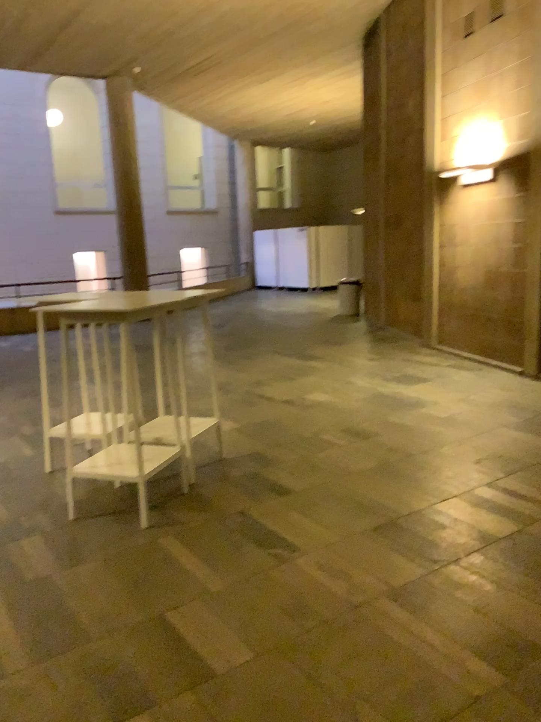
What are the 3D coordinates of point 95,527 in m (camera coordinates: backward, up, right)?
(-3.20, -0.93, -0.93)

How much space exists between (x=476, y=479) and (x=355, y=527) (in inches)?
38.9

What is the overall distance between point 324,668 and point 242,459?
2123mm

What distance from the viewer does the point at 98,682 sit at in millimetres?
2037

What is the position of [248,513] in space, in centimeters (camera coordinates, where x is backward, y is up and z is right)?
(-330, -88, -12)

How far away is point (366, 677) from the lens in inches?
79.8

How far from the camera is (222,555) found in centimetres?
286

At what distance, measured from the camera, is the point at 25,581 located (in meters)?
2.71

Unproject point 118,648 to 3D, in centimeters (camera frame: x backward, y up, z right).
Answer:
(-221, -109, -56)

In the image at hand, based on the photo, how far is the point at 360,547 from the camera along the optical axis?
2.89 m

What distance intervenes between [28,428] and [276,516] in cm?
262

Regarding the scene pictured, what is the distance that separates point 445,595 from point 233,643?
35.2 inches

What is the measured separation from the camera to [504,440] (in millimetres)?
4301

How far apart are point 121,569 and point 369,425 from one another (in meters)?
2.49

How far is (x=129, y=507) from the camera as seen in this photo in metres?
3.45

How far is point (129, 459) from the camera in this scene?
3.43 m

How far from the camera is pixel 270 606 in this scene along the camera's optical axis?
8.00 ft
